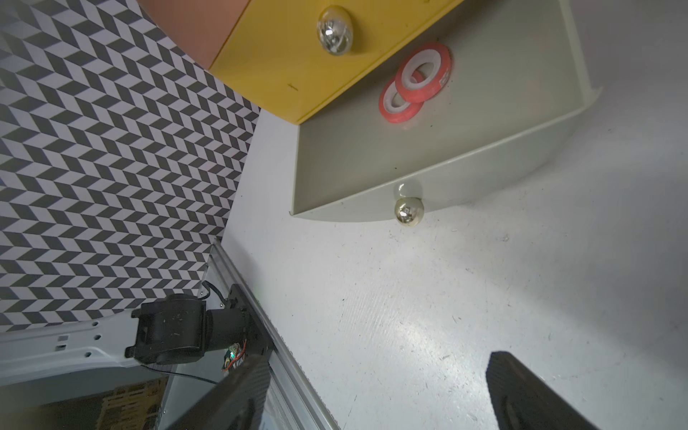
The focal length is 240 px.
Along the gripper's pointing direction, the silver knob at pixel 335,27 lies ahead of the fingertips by 3.9 in.
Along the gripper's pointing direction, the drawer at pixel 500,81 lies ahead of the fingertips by 5.4 in.
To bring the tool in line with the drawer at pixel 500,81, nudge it right.
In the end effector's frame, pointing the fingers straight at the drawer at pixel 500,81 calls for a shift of 3.8 in right and 3.8 in up.
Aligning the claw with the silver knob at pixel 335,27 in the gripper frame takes 0.7 in left and 4.7 in up.
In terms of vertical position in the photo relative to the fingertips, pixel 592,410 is further down.
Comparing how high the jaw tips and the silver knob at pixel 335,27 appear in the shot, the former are lower.
